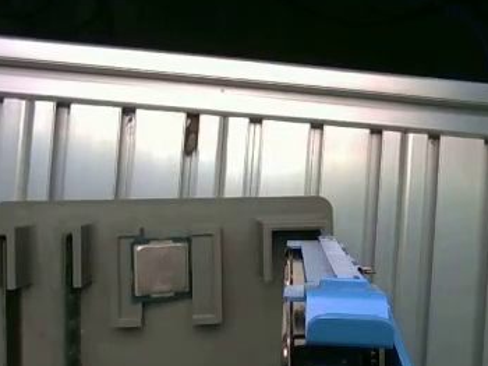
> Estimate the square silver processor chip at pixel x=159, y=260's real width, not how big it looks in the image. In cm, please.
3.2 cm
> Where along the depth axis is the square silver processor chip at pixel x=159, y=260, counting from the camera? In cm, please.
33.1 cm
